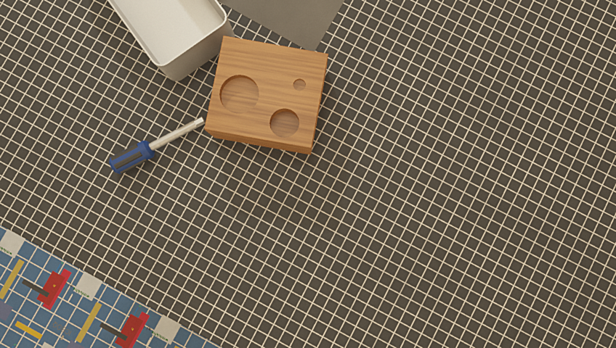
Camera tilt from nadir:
5°
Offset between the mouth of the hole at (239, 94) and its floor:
1 centimetre
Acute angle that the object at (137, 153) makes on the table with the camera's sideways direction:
28°
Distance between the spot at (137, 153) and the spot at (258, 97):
15 centimetres
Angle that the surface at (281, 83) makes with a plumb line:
90°
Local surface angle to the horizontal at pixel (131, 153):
7°
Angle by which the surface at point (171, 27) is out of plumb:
90°
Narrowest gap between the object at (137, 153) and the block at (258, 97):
1 centimetre
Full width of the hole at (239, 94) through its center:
4 centimetres
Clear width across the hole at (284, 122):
3 centimetres
